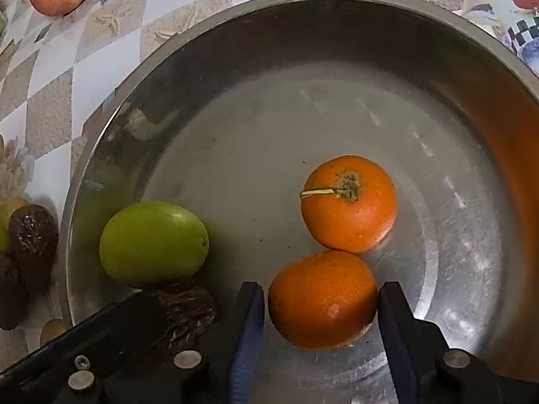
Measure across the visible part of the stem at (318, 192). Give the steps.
Physical size: about 1.5 cm
Opposite edges: (299, 194), (340, 190)
Apparent size = sqrt((340 - 299)^2 + (194 - 190)^2) = 41 px
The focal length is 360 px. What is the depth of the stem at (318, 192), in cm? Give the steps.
Depth = focal length * physical size / apparent size = 360 * 1.5 / 41 = 13.2 cm
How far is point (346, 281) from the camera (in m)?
0.115
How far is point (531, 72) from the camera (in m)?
0.118
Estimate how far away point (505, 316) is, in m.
0.131
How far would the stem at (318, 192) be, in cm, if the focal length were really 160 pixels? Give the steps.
Depth = focal length * physical size / apparent size = 160 * 1.5 / 41 = 5.9 cm
